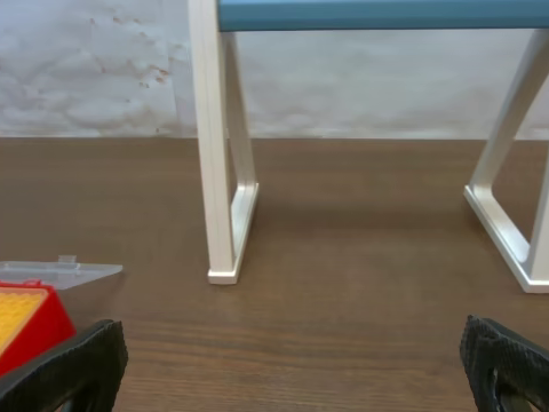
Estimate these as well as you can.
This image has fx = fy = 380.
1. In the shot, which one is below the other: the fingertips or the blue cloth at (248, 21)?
the fingertips
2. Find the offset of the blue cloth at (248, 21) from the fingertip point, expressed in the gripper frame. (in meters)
0.038 left; 0.065 up; 0.233 forward
